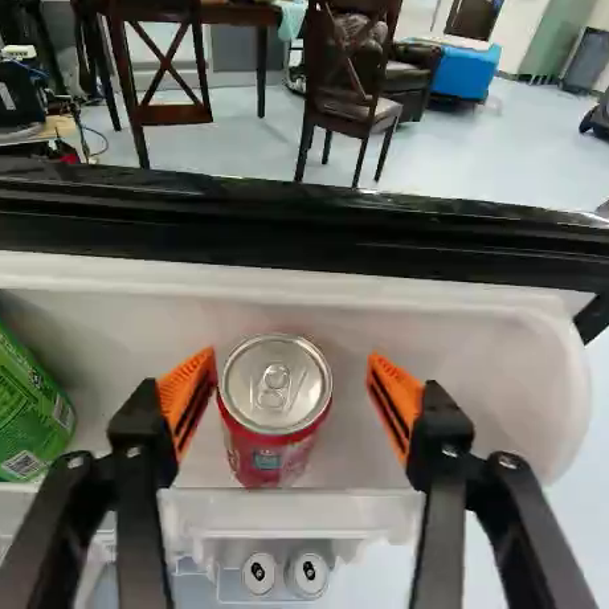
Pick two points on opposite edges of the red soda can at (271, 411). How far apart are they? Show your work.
True span ≈ 5.0 cm
Endpoints: (219, 411), (328, 411)
Apparent span = 328 − 219 = 109 px
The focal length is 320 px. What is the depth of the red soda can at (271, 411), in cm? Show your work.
Distance = focal length × true span ÷ apparent span = 320 × 5.0 ÷ 109 = 14.7 cm
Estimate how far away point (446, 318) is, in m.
0.17
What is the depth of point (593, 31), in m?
4.86
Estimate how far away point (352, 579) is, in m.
0.64
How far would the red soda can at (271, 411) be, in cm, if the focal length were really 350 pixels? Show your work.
Distance = focal length × true span ÷ apparent span = 350 × 5.0 ÷ 109 = 16.1 cm
